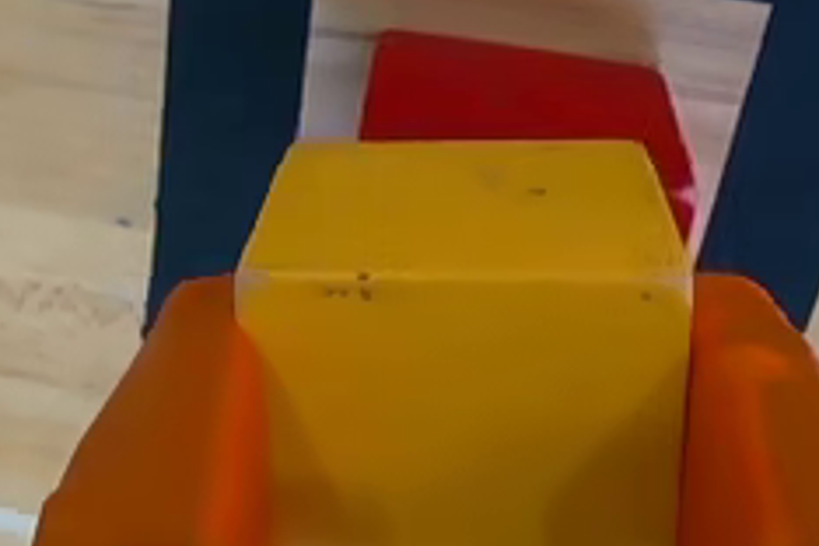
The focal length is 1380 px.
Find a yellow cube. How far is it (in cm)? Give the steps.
Location: (460, 309)
Opposite edges: (267, 386), (684, 386)
Size in pixels = 684 - 267 = 417 px
True size ≈ 3.9 cm
Distance = focal length · true size / size in pixels = 1380 · 3.9 / 417 = 12.9 cm
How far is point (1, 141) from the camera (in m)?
0.203
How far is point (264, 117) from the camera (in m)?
0.199
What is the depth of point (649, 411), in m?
0.127
